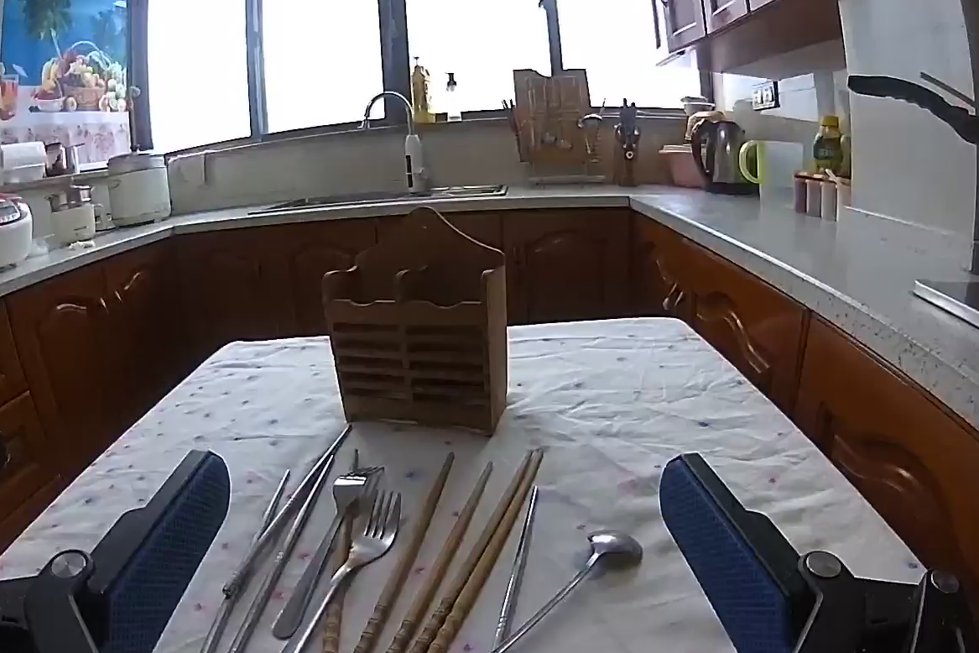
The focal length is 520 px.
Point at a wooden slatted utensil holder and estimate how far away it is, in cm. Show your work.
Position in the image: (417, 346)
Opposite edges: (414, 210), (414, 423)
Size in pixels = 423 - 210 = 213 px
True size ≈ 19.0 cm
Distance from the camera = focal length × true size / size in pixels = 520 × 19.0 / 213 = 46.4 cm
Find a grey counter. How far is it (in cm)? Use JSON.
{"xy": [851, 266], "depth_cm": 47.0}
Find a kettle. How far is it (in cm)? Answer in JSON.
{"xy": [721, 153], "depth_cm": 132.8}
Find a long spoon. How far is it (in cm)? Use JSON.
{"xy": [539, 609], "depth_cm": 24.0}
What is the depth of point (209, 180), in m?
2.04
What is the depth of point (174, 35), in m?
2.04
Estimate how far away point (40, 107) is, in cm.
149.3
